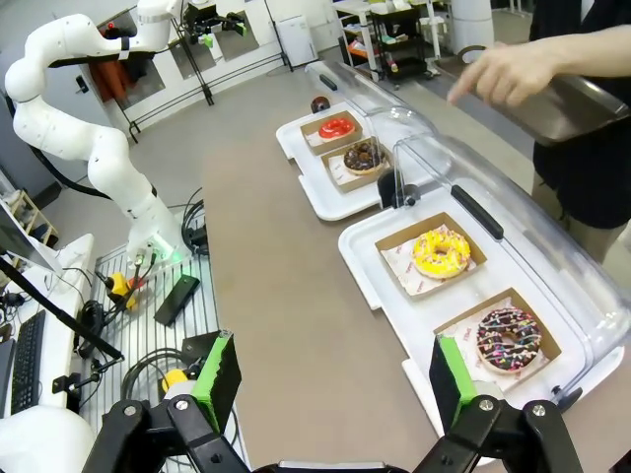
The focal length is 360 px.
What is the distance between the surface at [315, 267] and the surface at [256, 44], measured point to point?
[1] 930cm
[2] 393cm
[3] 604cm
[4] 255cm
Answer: 2
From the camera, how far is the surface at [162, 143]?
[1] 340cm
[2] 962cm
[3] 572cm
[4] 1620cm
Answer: 1
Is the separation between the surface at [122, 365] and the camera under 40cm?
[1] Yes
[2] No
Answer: 2
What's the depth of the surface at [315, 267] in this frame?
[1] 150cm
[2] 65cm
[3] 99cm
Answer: 2
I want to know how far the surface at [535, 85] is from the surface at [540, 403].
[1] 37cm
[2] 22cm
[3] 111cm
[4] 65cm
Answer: 1
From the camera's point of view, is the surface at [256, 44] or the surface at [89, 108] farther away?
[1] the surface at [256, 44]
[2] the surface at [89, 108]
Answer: 1
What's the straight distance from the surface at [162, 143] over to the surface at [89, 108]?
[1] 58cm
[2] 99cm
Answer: 2
